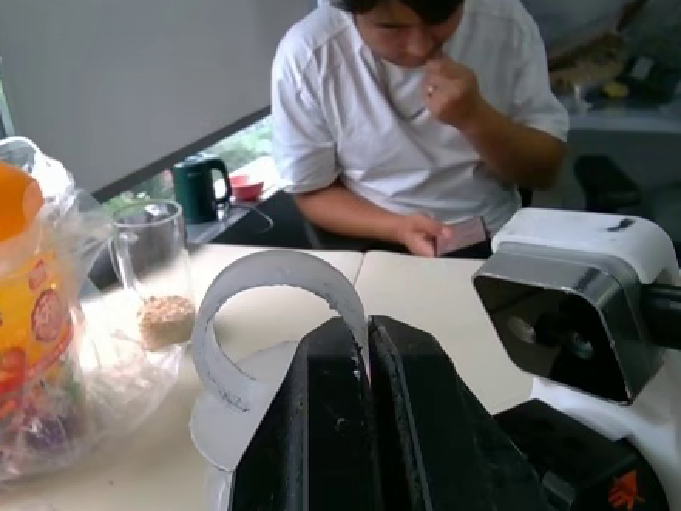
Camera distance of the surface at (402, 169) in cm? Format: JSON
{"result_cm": 100.8}
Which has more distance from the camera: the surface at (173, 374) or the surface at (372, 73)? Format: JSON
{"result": "surface at (372, 73)"}
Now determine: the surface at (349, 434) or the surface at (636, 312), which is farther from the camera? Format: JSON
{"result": "surface at (636, 312)"}
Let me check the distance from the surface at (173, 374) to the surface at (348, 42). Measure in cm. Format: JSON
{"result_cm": 64.7}
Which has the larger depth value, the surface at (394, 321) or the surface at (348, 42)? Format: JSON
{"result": "surface at (348, 42)"}
